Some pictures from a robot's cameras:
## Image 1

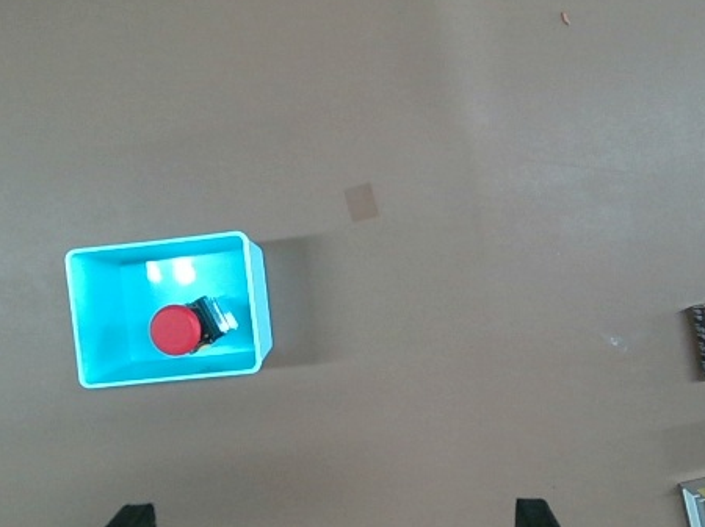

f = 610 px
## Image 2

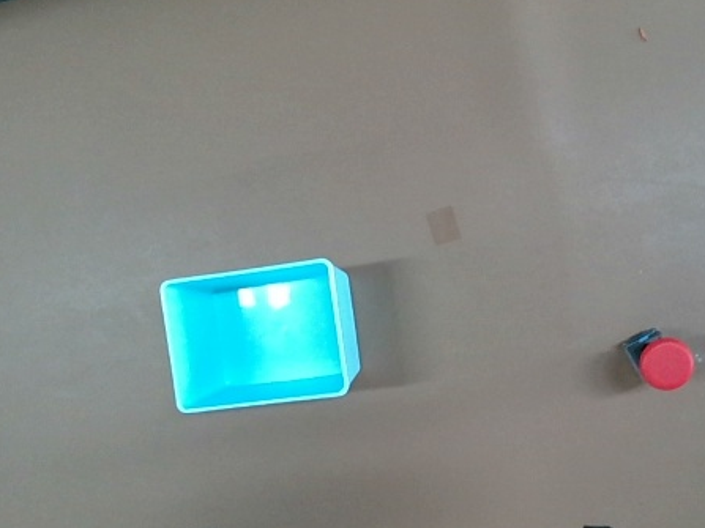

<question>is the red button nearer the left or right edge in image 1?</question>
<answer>left</answer>
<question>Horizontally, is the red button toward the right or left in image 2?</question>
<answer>right</answer>
